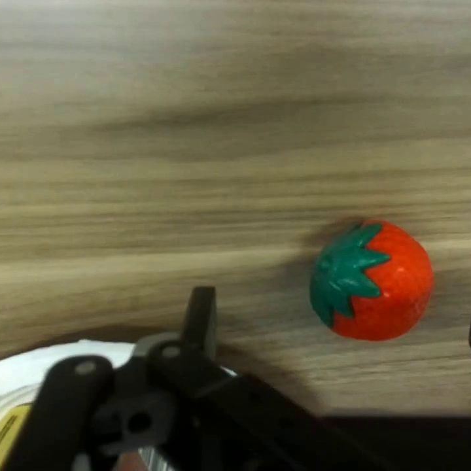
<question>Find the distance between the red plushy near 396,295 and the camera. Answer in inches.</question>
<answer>roughly 6.4 in</answer>
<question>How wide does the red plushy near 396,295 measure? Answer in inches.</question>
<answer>roughly 1.7 in</answer>
